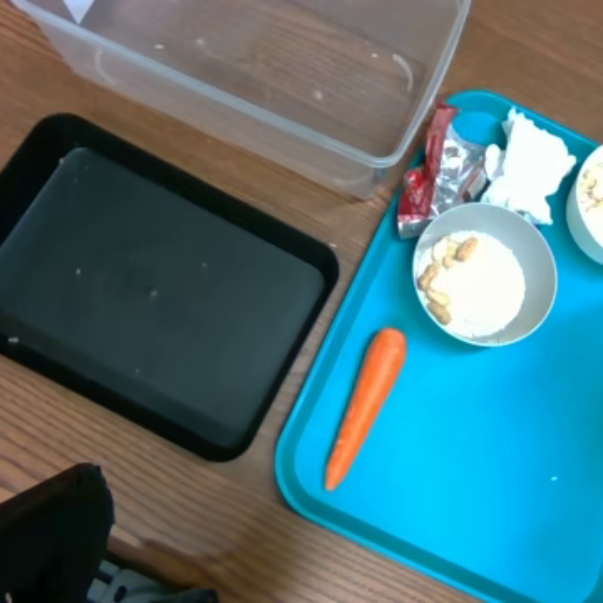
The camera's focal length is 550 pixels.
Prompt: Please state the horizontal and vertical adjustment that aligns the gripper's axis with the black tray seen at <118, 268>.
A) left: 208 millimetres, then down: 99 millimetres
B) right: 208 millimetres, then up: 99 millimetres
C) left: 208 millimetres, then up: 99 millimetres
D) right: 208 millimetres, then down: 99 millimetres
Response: A) left: 208 millimetres, then down: 99 millimetres

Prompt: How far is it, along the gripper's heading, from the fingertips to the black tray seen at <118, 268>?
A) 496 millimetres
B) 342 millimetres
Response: B) 342 millimetres

